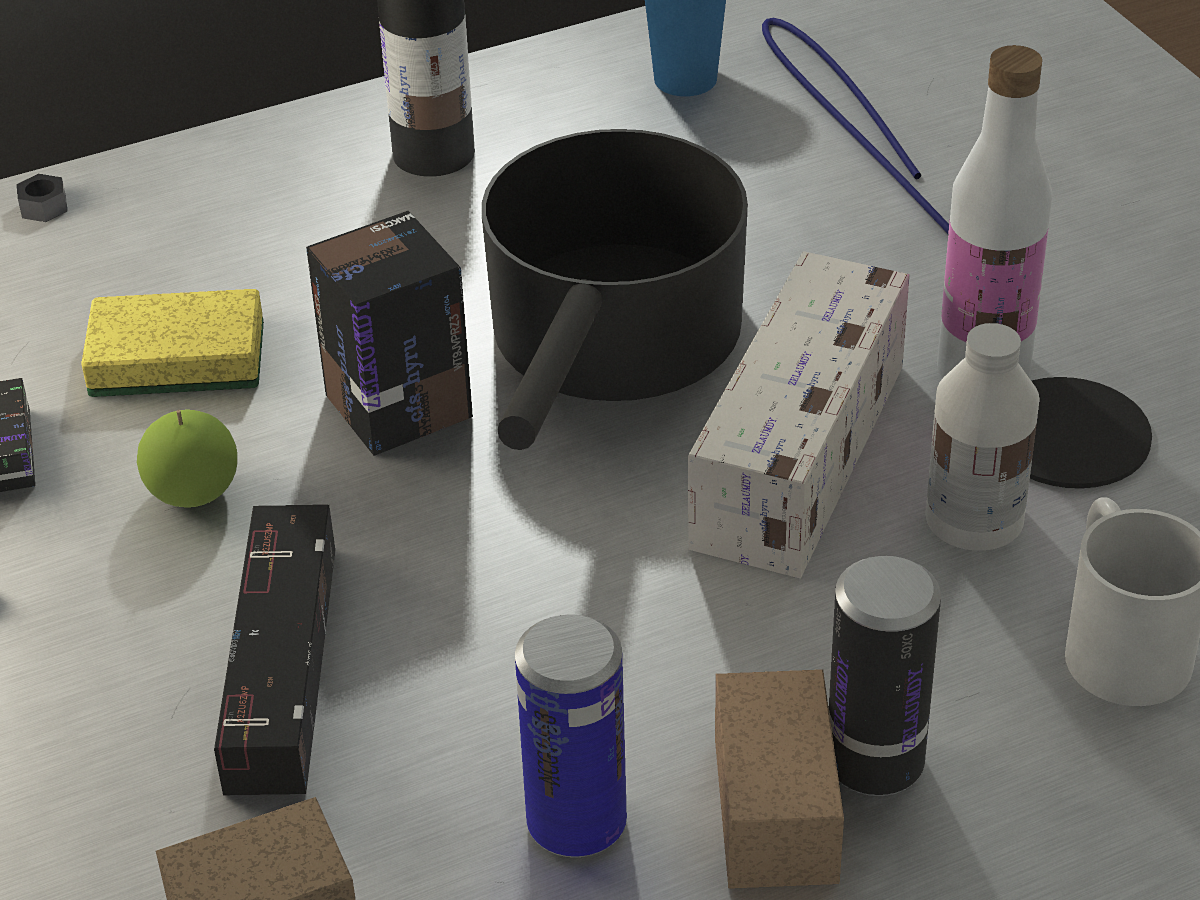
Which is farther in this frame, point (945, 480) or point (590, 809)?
point (945, 480)

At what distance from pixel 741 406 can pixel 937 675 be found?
195 millimetres

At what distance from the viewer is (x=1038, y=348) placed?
155.0 cm

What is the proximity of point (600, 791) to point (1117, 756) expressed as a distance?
290 mm

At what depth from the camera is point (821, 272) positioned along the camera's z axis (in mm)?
1491

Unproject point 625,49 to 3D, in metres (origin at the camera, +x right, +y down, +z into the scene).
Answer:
(0.020, -0.308, 1.834)

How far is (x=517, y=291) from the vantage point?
1.49 metres

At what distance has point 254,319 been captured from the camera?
1.55 meters

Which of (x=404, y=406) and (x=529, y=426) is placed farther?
(x=404, y=406)

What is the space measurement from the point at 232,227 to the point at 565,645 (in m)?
0.61

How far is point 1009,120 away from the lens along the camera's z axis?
1.40 metres

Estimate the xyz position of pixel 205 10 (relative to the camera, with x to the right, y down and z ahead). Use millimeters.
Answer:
(-313, -349, 1894)

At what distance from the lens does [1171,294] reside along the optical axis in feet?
5.21

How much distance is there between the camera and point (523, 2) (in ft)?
6.63

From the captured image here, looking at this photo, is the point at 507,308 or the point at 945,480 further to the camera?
the point at 507,308

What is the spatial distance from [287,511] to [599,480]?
0.644ft

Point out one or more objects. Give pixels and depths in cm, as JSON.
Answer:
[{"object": "can", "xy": [882, 673], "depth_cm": 120.4}, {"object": "bottle", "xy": [998, 216], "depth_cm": 142.4}]

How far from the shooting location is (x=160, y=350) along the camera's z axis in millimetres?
1526
